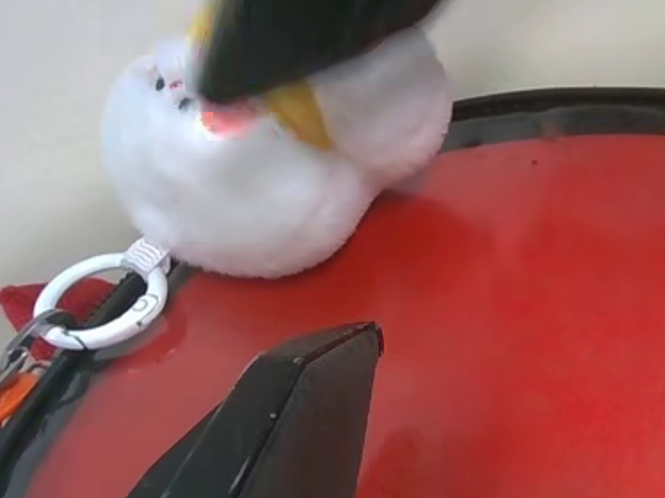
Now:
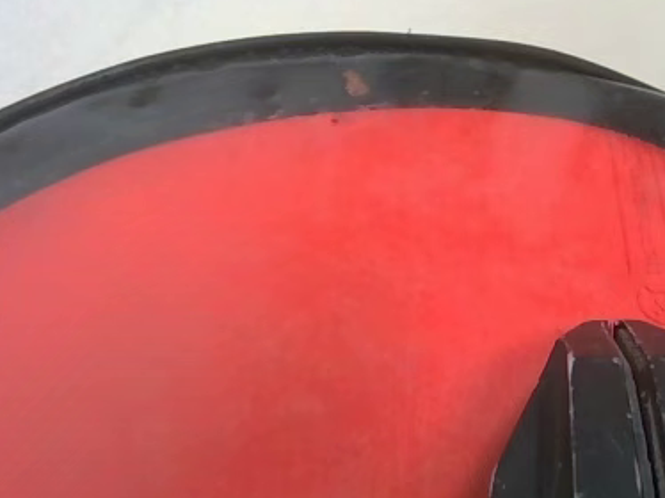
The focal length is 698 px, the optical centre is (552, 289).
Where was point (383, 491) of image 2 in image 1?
[615, 479]
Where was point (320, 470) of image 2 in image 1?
[557, 459]
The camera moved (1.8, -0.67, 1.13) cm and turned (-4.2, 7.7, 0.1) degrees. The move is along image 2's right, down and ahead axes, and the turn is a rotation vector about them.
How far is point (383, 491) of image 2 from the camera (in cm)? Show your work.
In image 1: (615, 479)
Lens distortion: small
With the camera's turn undone = (615, 479) rotated by (4.2, -7.7, -0.1) degrees = (521, 424)
Shift in x = 521 - 383 = 138 px
Pixels from centre = 521 - 552 = -31 px
Depth = (focal length * move right - pixels from centre * move ahead) / shift = (698 * 1.8 - (-31) * 1.13) / 138 = (1256.4 - (-35.03)) / 138 = 1291.43 / 138 = 9.4 cm
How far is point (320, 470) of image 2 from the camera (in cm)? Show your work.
In image 1: (557, 459)
Lens distortion: small
With the camera's turn undone = (557, 459) rotated by (4.2, -7.7, -0.1) degrees = (464, 407)
Shift in x = 464 - 320 = 144 px
Pixels from centre = 464 - 552 = -88 px
Depth = (focal length * move right - pixels from centre * move ahead) / shift = (698 * 1.8 - (-88) * 1.13) / 144 = (1256.4 - (-99.44)) / 144 = 1355.84 / 144 = 9.4 cm
